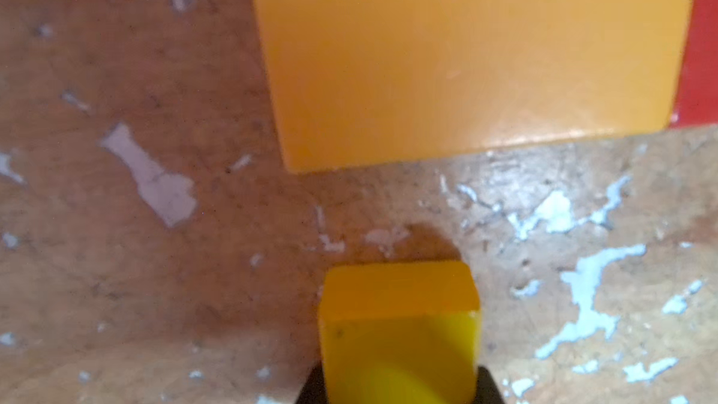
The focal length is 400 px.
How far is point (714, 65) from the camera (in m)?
0.062
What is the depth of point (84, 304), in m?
0.080
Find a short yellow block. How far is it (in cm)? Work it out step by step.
Pixel: (399, 314)
Endpoints: (322, 364), (477, 353)
Span in pixels = sqrt((477 - 322)**2 + (364 - 353)**2) = 155 px
True span ~ 2.8 cm
Depth = focal length * true span / span in pixels = 400 * 2.8 / 155 = 7.2 cm
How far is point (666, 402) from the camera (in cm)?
11.2
